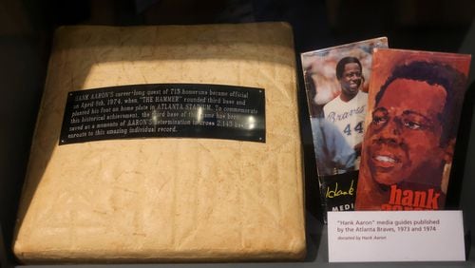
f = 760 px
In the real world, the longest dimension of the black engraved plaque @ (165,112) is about 25 centimetres.
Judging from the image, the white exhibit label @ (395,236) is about 16 centimetres long.
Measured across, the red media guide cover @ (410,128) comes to 12 centimetres.
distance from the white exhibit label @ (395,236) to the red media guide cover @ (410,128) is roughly 15 centimetres
